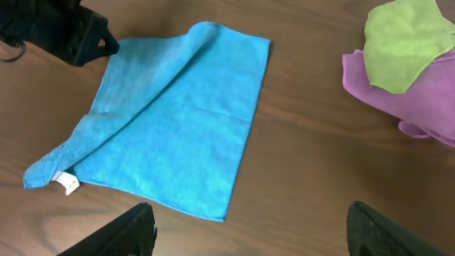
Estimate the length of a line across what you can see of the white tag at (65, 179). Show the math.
Physical span ≈ 3.6 cm
Endpoints: (57, 171), (75, 189)
Span in the image = √((75 − 57)² + (189 − 171)²) = 25 px
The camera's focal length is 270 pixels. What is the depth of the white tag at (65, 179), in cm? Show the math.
Depth = focal length × physical span / span in the image = 270 × 3.6 / 25 = 38.9 cm
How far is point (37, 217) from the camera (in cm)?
34.7
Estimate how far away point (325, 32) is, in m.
0.465
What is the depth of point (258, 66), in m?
0.434
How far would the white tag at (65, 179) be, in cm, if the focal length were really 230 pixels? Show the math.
Depth = focal length × physical span / span in the image = 230 × 3.6 / 25 = 33.1 cm
